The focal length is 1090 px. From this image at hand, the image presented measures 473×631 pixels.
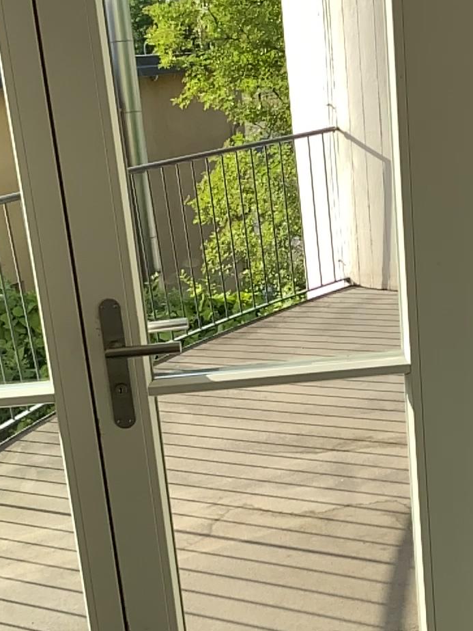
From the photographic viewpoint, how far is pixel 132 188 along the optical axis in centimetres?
188

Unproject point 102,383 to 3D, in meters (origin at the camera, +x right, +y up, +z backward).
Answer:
(-0.24, -0.12, -1.91)

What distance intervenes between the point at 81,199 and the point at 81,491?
52 centimetres

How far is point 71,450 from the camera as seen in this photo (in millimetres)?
1945

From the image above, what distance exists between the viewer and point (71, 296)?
1.88 metres

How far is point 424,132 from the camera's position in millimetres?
1792

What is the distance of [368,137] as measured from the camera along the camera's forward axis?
1.83m

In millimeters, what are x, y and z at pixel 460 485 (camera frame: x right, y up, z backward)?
(395, -300, -1907)

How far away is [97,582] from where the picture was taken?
1.99 metres

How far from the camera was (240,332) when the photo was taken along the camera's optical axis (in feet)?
6.80

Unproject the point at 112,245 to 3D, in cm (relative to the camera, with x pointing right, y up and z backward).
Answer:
(-21, 12, -186)

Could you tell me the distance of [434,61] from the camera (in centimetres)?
177

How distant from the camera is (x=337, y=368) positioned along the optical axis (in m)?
1.89
